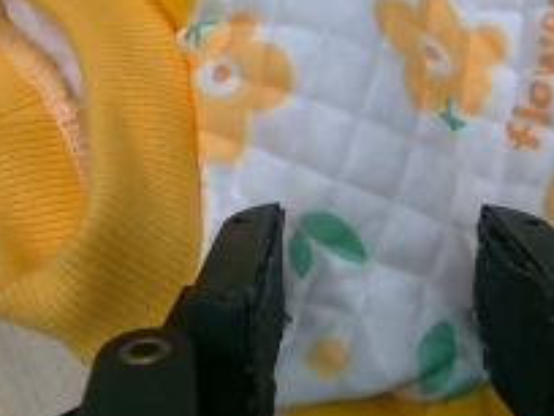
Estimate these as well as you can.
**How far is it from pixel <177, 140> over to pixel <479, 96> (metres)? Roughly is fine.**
0.05 m

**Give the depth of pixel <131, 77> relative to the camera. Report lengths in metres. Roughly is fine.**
0.10 m

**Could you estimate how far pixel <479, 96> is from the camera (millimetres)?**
100 mm

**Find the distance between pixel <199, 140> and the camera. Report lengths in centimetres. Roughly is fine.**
10 cm

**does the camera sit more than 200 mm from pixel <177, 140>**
no

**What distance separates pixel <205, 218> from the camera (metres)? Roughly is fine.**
0.10 m

